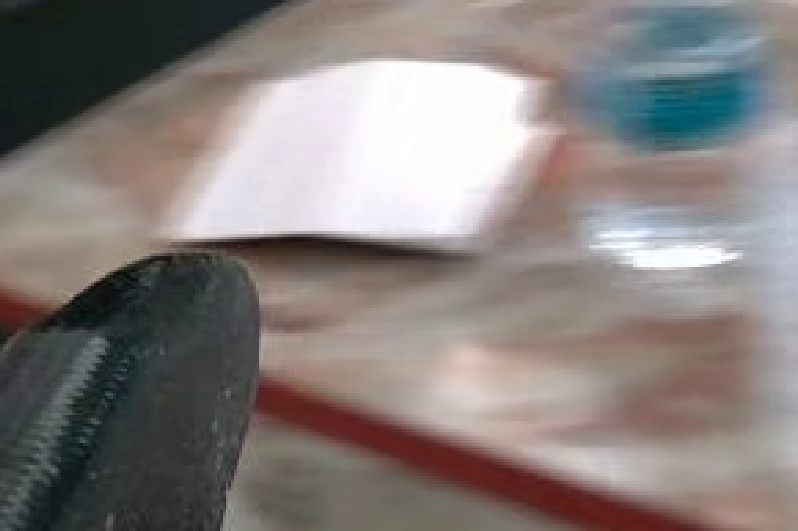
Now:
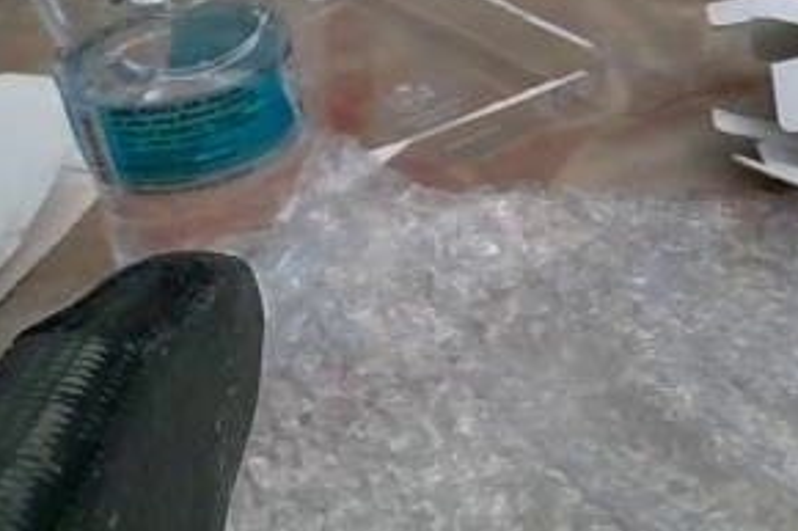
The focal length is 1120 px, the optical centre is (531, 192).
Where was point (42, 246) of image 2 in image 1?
[509, 201]
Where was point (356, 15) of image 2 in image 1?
hidden
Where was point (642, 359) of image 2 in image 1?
out of view
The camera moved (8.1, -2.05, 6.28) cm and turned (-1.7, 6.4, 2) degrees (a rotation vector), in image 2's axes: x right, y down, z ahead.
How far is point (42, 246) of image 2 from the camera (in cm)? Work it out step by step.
Match in image 1: (509, 201)
Lens distortion: small
With the camera's turn undone = (509, 201) rotated by (1.7, -6.4, -2) degrees = (383, 171)
Disparity in x = 383 - 42 = 341 px
Pixels from centre = 383 - 531 = -148 px
Depth = (focal length * move right - pixels from centre * move ahead) / disparity = (1120 * 8.1 - (-148) * 6.28) / 341 = (9072 - (-929.44)) / 341 = 10001.44 / 341 = 29.3 cm
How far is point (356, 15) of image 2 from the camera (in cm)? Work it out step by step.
Match in image 1: hidden, so can't triangulate
Estimated depth ~ 40.9 cm
